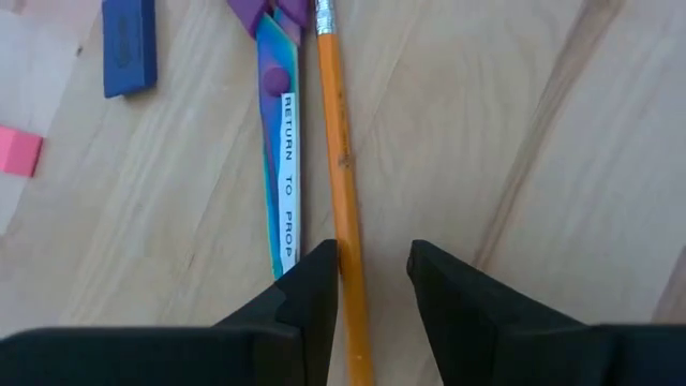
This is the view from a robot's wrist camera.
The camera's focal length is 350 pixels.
Would the gripper's straight-line trajectory pass more than 4 cm from the orange pencil @ (342, 183)? Format: JSON
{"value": false}

Should the gripper move down or up in the image to line up with the purple-blue scissors @ (278, 161)? Format: JSON
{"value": "up"}

Looking at this image, if the gripper moves 3 cm forward, will the fingertips stop short of the purple-blue scissors @ (278, 161)? Format: JSON
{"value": false}

Sideways direction to move the gripper away from the purple-blue scissors @ (278, 161)? Format: JSON
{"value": "right"}

